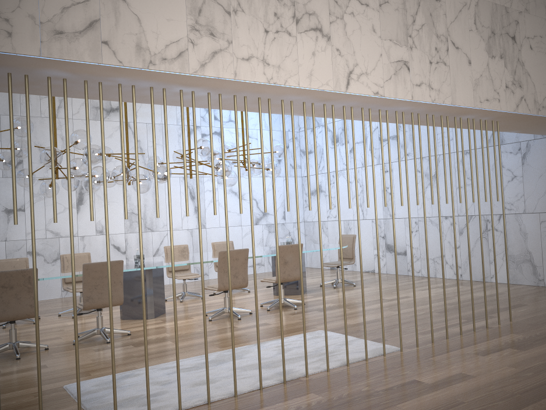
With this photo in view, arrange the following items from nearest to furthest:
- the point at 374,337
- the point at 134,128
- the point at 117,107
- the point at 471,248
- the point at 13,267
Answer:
the point at 134,128 → the point at 374,337 → the point at 13,267 → the point at 471,248 → the point at 117,107

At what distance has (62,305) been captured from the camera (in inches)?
382

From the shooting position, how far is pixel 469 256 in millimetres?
5895

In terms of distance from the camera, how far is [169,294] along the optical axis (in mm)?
10387

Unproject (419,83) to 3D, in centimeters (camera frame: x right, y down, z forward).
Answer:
(147, -121, 516)

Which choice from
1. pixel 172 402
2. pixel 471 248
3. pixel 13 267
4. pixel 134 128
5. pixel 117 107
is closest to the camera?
pixel 134 128

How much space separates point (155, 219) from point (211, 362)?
7.20 meters

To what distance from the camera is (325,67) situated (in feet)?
14.7

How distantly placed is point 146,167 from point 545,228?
6.72m

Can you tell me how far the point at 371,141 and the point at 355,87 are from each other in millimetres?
670

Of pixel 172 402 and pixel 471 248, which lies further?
pixel 471 248

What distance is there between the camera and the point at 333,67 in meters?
4.54

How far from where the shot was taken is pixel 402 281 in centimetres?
1028

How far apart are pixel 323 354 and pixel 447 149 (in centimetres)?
643

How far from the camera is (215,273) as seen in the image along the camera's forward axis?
12685mm

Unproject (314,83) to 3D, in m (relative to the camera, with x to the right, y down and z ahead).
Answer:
(0.36, -1.04, 4.42)

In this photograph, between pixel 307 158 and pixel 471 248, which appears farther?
pixel 471 248

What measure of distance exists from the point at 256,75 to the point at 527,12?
418 centimetres

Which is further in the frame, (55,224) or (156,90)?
(55,224)

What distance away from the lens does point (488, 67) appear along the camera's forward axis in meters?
5.82

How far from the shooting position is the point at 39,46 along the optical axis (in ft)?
10.5

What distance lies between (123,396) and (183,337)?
2.13m

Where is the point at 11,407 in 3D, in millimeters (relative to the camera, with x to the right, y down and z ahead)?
(-2127, 1644, 4211)
